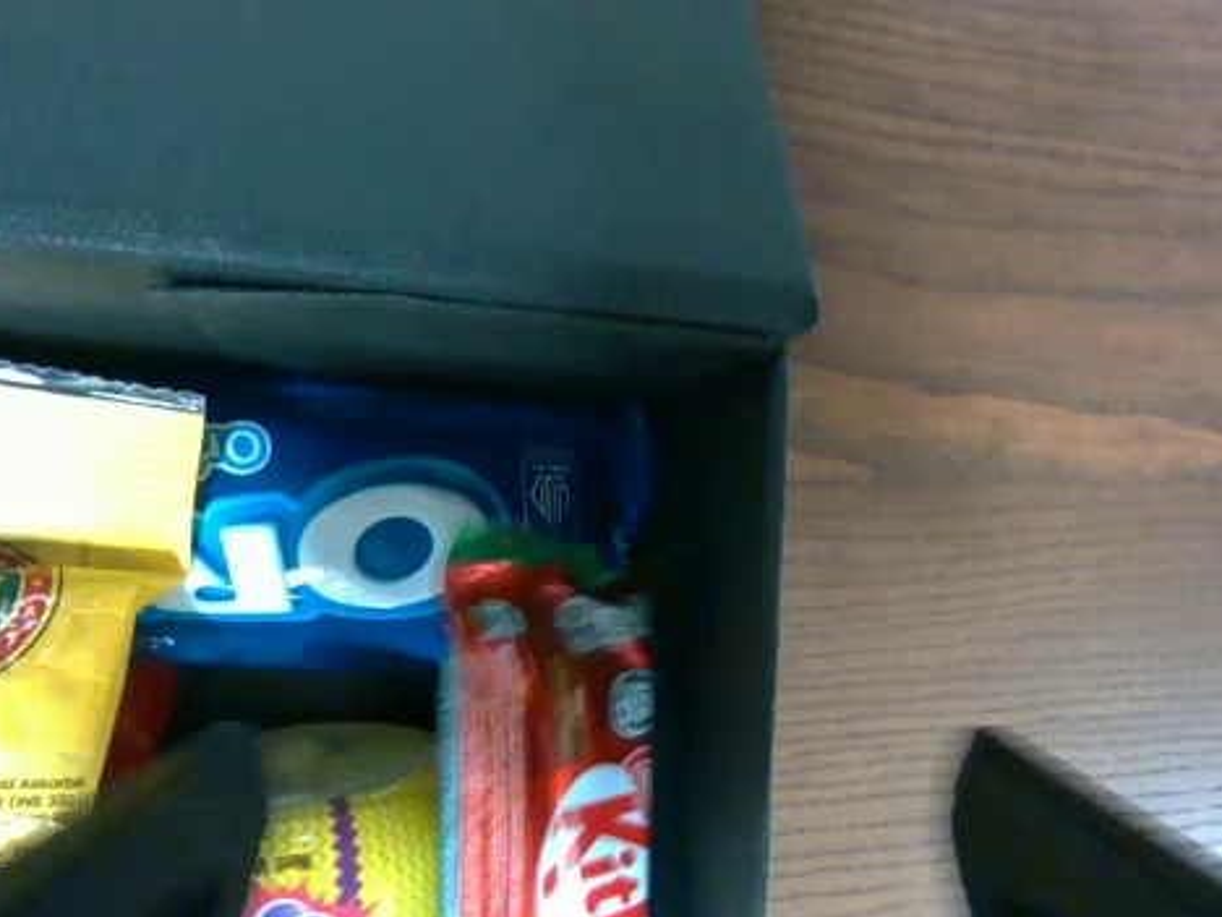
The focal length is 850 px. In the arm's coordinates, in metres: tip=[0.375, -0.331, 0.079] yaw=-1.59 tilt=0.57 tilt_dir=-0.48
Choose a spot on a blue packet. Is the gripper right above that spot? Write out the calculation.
Blue packet: pixel (353, 471)
Spot straight below the gripper: (536, 709)
Gap right in the picture ≈ -0.027 m
Gap up in the picture ≈ 0.035 m
Picture right, in the arm's axes = (cos(yaw), sin(yaw)) = (cos(-1.59), sin(-1.59)) = (-0.019, -1.000)
Picture up, in the arm's axes = (-sin(yaw), cos(yaw)) = (1.000, -0.019)
Move = gap right · picture right + gap up · picture up = -0.027 · (-0.019, -1.000) + 0.035 · (1.000, -0.019) = (0.036, 0.026) m
Goal = tip + move = (0.375, -0.331) + (0.036, 0.026) = (0.411, -0.305) m
Distance to move = √(0.036² + 0.026²) = 0.044 m
Lined up (within 0.02 m)? 0.044 ≥ 0.02, so no
